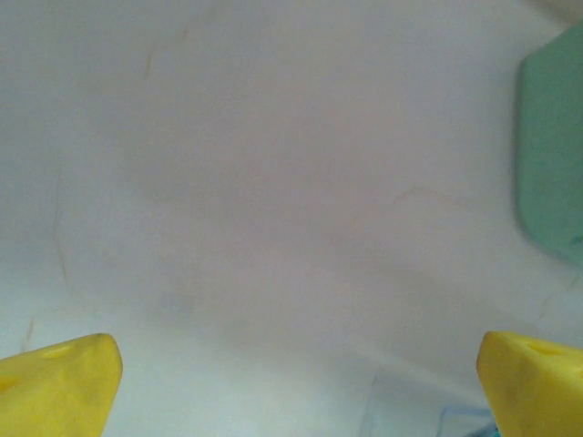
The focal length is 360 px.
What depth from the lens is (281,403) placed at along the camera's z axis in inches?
8.71

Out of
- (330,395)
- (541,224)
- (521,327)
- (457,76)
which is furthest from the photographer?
(457,76)

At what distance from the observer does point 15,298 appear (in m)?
0.191

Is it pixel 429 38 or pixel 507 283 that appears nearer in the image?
pixel 507 283

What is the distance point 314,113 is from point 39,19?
0.194 meters

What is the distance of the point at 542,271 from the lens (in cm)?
31.8

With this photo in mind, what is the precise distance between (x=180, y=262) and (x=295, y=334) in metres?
0.087

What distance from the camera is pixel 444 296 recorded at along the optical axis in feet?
0.913

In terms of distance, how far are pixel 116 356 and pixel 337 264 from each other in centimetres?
18.0

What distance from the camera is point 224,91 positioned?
260mm

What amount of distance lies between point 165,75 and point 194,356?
7.41 inches

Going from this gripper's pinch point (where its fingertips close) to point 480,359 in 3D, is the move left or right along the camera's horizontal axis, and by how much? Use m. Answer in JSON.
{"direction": "right", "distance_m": 0.048}

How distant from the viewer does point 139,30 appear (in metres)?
0.250

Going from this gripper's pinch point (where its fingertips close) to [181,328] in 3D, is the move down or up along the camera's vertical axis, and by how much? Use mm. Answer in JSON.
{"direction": "down", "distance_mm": 31}

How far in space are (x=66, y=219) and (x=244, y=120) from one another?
0.131m

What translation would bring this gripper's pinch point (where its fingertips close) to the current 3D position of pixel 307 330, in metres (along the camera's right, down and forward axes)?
(0.009, 0.040, 0.144)

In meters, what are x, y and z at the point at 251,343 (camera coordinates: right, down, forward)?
(-0.025, 0.079, 0.224)

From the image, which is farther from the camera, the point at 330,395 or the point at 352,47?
the point at 352,47

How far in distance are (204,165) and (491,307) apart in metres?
0.252

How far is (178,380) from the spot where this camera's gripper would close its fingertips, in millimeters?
144

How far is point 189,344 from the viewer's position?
0.213 meters

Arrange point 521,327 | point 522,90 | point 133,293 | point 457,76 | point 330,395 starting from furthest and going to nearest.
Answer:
point 522,90, point 457,76, point 521,327, point 330,395, point 133,293

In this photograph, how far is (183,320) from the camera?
0.215 meters

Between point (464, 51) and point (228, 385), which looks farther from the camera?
point (464, 51)

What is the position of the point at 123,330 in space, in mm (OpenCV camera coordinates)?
(-96, 65, 204)

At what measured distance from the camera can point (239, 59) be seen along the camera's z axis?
0.887ft

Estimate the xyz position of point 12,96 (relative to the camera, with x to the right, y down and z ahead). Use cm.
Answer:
(-16.9, -7.4, 21.4)
